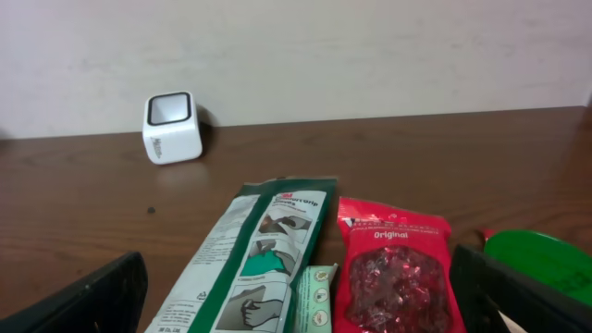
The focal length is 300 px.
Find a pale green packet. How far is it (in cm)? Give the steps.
Pixel: (313, 308)
Opposite edges: (298, 296), (329, 299)
Span in the image = √((329 − 298)² + (299 − 296)²) = 31 px
True span ≈ 2.5 cm
Depth = focal length × true span / span in the image = 300 × 2.5 / 31 = 24.2 cm
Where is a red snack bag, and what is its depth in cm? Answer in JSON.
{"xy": [395, 296], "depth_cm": 23.4}
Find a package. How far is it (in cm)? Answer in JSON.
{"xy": [231, 295], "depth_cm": 24.1}
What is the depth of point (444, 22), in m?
0.509
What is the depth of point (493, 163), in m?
0.438
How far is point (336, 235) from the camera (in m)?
0.335
